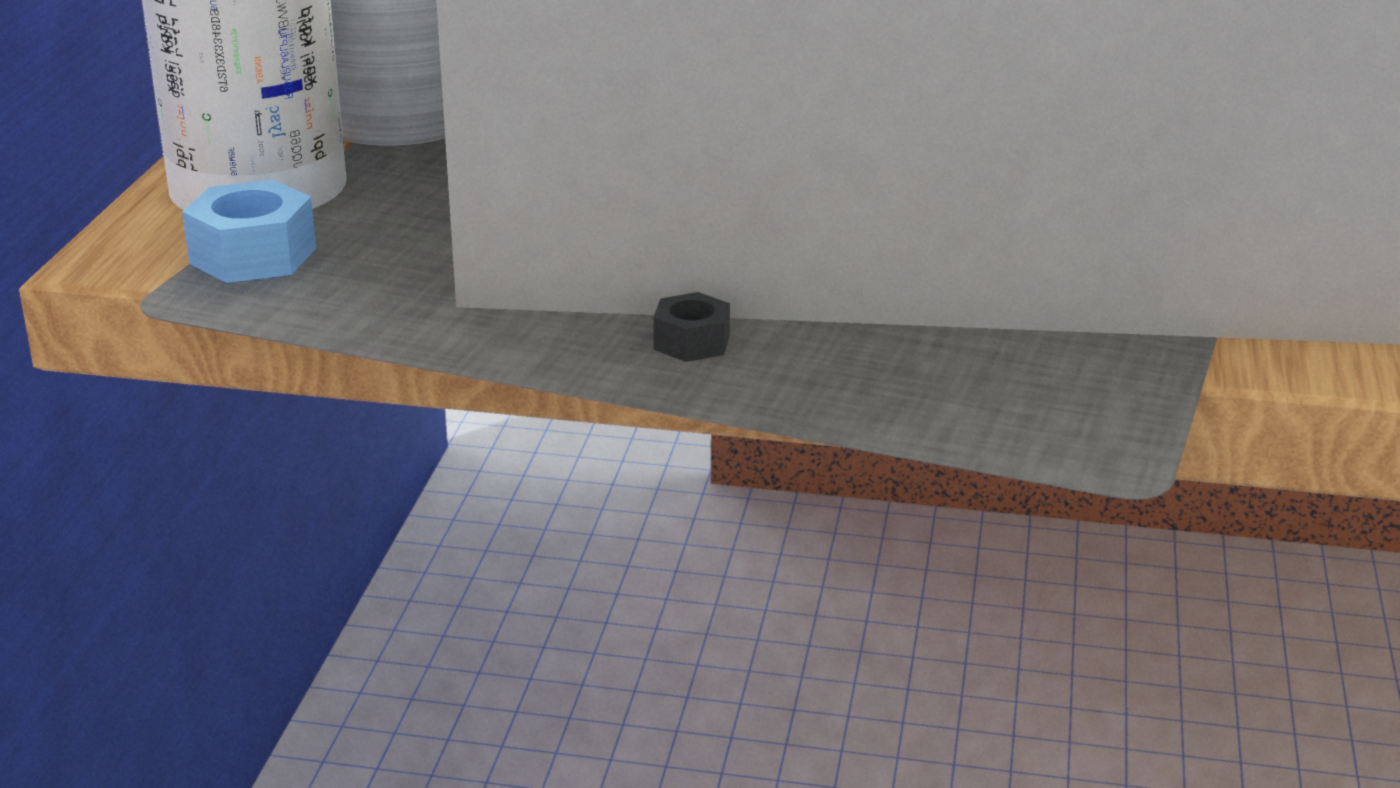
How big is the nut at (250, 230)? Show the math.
Actual size ≈ 3.6 cm
Endpoints: (186, 238), (313, 224)
Size in pixels = √((313 − 186)² + (238 − 224)²) = 128 px
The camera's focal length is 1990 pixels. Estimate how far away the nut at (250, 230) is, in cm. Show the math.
Distance from the camera = focal length × actual size ÷ size in pixels = 1990 × 3.6 ÷ 128 = 56.0 cm
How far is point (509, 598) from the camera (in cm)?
182.4
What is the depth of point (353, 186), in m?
0.635
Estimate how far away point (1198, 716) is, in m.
1.677
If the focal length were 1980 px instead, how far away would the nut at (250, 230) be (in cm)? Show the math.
Distance from the camera = focal length × actual size ÷ size in pixels = 1980 × 3.6 ÷ 128 = 55.7 cm
